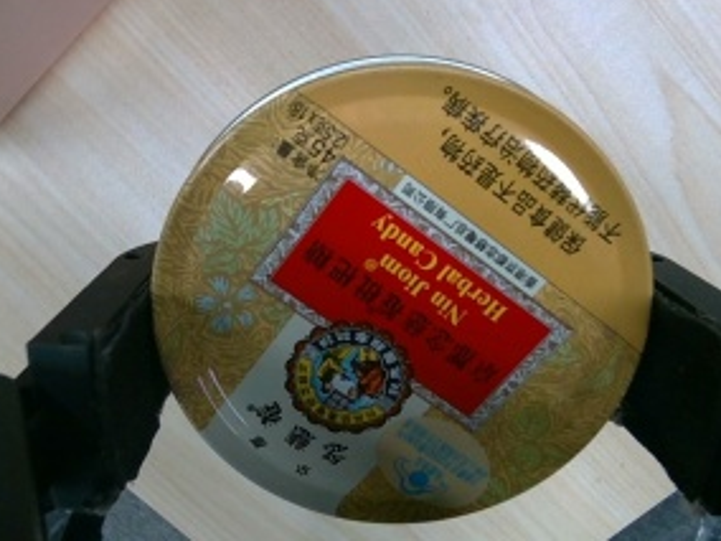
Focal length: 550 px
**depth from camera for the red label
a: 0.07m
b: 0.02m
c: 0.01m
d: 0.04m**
a: 0.07m

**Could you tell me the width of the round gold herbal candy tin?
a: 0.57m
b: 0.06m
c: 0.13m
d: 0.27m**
b: 0.06m

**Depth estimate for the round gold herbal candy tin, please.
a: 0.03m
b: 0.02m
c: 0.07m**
c: 0.07m

